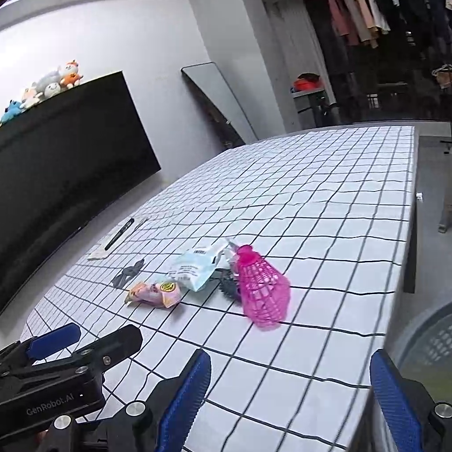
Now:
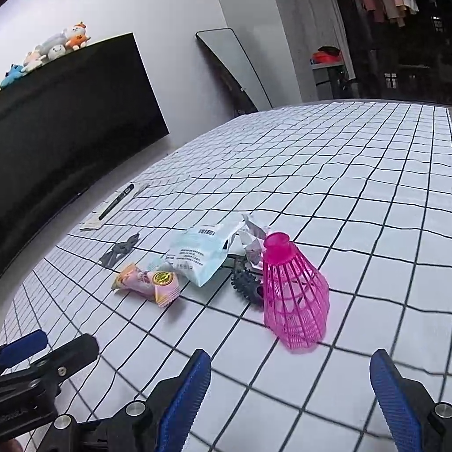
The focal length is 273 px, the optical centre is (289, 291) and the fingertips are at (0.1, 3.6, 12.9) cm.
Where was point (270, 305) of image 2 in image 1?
[244, 296]
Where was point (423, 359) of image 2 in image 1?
[358, 326]
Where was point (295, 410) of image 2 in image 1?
[264, 368]
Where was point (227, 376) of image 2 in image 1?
[216, 351]
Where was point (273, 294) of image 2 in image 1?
[246, 289]
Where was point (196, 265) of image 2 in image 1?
[192, 276]
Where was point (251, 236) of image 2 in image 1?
[232, 252]
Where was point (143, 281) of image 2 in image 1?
[153, 291]
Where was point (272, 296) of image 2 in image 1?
[245, 291]
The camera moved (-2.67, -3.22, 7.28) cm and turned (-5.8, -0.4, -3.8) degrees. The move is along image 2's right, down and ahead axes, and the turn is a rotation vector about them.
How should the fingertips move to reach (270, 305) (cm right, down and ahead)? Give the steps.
Same point in image 1: (244, 296)
Lens distortion: small
Corrected for the turn = (244, 296) rotated by (5.8, 0.4, 3.8) degrees = (246, 265)
Disparity in y = 265 - 305 = -40 px
Pixels from centre = 265 - 291 = -26 px
Depth = (focal length * move down - pixels from centre * move ahead) / disparity = (273 * (-3.22) - (-26) * 7.28) / (-40) = (-879.06 - (-189.28)) / (-40) = -689.78 / (-40) = 17.2 cm
Right of the camera = (x - centre x) * depth / focal length = (270 - 289) * 17.2 / 273 = -1.2 cm
Down from the camera = (y - centre y) * depth / focal length = (305 - 291) * 17.2 / 273 = 0.9 cm
Offset = (right, down, depth) - fingertips = (-1.2, 0.9, 17.2) - (0.1, 3.6, 12.9) = (-1.3, -2.7, 4.3) cm
Would closing now pinch that exact spot? no
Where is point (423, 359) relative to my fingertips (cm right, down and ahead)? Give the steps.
Same point in image 1: (358, 326)
Lens distortion: too large to triangulate
Depth by eye: about 15.4 cm
Right of the camera: about 8.5 cm
Down from the camera: about 4.3 cm
Offset = (right, down, depth) - fingertips = (8.5, 4.3, 15.4) - (0.1, 3.6, 12.9) = (8.4, 0.7, 2.5) cm
Would closing now pinch that exact spot? no
